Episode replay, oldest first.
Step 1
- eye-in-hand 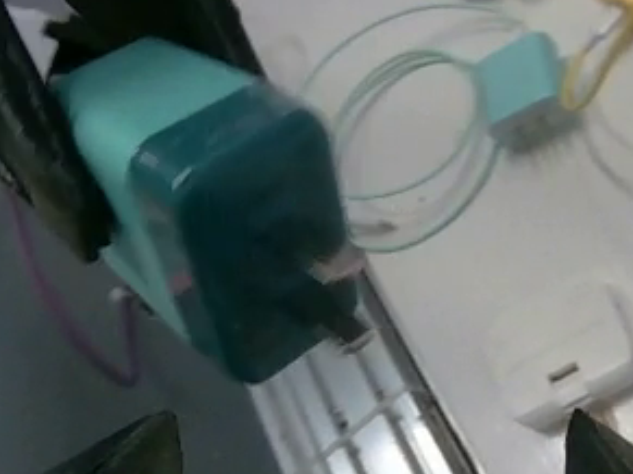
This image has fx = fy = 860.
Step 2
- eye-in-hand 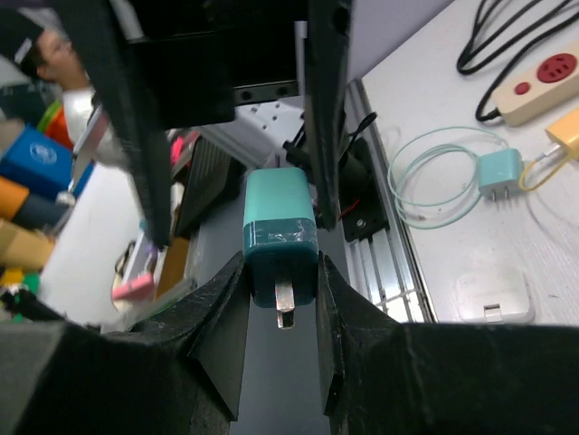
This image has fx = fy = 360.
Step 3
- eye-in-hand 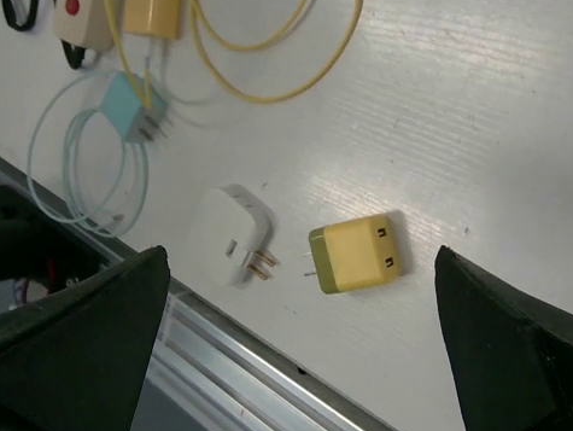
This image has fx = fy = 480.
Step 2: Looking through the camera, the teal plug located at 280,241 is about 121 mm away.
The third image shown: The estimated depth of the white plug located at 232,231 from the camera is 346 mm.
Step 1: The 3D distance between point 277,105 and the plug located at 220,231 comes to 19 mm.
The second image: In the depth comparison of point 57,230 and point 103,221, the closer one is point 103,221.
